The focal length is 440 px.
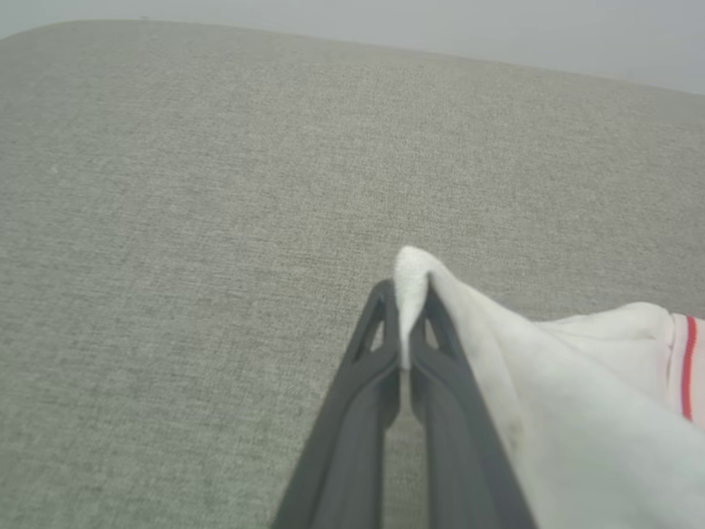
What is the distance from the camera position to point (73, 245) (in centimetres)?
19.8

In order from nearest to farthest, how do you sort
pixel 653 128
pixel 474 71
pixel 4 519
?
pixel 4 519
pixel 653 128
pixel 474 71

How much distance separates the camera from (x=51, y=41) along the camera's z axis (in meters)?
0.372

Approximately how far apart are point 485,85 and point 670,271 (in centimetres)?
20.2

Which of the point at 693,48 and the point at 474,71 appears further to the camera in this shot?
the point at 693,48

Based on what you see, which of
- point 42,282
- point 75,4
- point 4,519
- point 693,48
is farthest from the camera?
point 75,4

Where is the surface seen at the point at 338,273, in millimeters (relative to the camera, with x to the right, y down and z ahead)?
(-5, 4, 185)

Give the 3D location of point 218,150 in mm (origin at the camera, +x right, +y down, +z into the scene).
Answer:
(-69, -60, 245)

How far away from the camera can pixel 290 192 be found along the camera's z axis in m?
0.219

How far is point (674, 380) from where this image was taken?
13.5 centimetres

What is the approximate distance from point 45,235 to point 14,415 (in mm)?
82

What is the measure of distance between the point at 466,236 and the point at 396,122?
106mm

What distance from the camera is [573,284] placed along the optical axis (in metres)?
0.179

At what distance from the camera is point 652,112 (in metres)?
0.301

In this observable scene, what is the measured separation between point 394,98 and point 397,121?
3.3cm

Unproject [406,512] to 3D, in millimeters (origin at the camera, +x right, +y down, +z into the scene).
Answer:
(16, 74, 130)

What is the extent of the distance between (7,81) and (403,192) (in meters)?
0.283

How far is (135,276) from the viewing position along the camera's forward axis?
7.30 inches

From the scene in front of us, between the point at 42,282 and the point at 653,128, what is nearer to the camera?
the point at 42,282

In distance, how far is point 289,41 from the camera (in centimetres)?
37.9

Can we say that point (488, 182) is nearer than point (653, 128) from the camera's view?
Yes

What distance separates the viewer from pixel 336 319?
0.170 meters

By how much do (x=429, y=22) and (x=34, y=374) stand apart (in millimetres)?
553
